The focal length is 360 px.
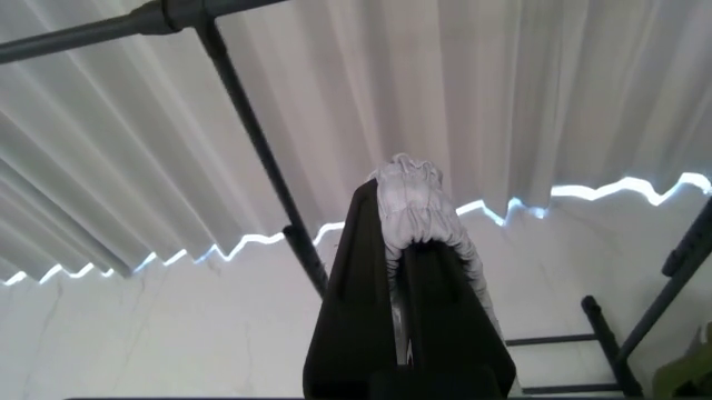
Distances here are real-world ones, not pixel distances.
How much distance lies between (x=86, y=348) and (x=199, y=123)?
106.1 centimetres

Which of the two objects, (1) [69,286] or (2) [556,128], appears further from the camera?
(1) [69,286]

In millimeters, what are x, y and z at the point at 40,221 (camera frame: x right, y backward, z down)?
(-1340, -1518, 75)

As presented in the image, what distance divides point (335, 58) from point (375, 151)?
0.360m

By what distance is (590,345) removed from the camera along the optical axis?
1077 mm

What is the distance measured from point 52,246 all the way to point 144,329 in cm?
66.0

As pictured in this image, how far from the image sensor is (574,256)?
1.284 m

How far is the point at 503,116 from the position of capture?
116.5cm

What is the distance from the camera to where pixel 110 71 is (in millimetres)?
1112

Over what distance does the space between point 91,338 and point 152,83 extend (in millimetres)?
1115

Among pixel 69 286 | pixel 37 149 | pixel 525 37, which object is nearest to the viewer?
pixel 525 37

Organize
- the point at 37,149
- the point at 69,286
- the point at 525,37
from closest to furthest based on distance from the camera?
1. the point at 525,37
2. the point at 37,149
3. the point at 69,286

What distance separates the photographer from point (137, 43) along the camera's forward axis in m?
1.059

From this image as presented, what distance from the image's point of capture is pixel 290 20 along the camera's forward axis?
3.368 feet

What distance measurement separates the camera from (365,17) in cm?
100.3

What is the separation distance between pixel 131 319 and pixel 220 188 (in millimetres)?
689

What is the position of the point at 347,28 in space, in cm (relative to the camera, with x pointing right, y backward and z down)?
(-1.6, -103.0, -50.9)

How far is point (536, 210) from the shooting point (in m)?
1.445

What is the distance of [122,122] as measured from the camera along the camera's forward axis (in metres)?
1.227

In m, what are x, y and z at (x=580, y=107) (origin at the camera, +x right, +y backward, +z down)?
(0.739, -1.156, -0.316)

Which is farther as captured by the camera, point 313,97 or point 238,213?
point 238,213

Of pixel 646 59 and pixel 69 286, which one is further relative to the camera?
pixel 69 286

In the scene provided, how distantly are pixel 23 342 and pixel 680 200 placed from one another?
2753 millimetres
